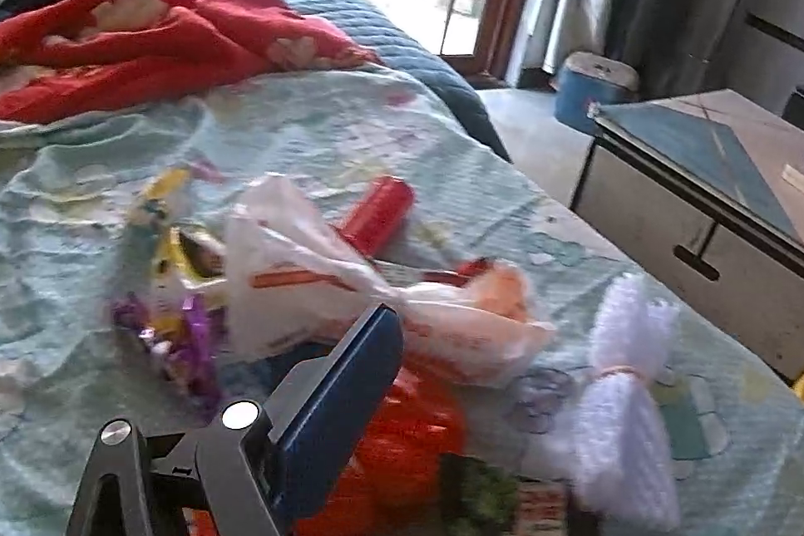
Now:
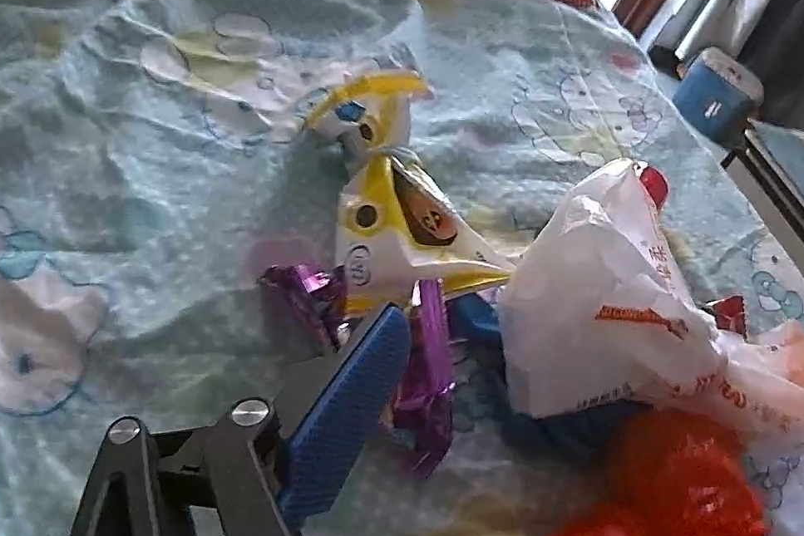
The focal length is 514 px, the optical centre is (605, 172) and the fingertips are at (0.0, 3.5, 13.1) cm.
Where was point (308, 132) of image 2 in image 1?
[132, 228]
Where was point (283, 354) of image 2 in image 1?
[128, 366]
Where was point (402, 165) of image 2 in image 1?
[185, 230]
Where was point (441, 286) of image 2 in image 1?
[203, 297]
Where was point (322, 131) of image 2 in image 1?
[141, 225]
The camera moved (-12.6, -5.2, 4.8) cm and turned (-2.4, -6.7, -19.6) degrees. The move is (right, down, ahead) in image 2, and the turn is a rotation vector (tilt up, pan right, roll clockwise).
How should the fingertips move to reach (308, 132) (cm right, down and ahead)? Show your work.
Match in image 1: (132, 228)
Lens distortion: too large to triangulate
Estimated depth ≈ 18.9 cm
Right of the camera ≈ -12.5 cm
Down from the camera ≈ -1.7 cm
Offset = (right, down, depth) − fingertips = (-12.5, -1.7, 18.9) − (0.0, 3.5, 13.1) = (-12.5, -5.2, 5.8) cm
If I closed now, would that point be between the fingertips? no
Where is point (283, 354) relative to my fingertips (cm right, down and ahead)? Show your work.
Match in image 1: (128, 366)
Lens distortion: too large to triangulate
Estimated depth ≈ 13.5 cm
Right of the camera ≈ -10.4 cm
Down from the camera ≈ 5.9 cm
Offset = (right, down, depth) − fingertips = (-10.4, 5.9, 13.5) − (0.0, 3.5, 13.1) = (-10.4, 2.4, 0.4) cm
If I closed now, would that point be between the fingertips? no
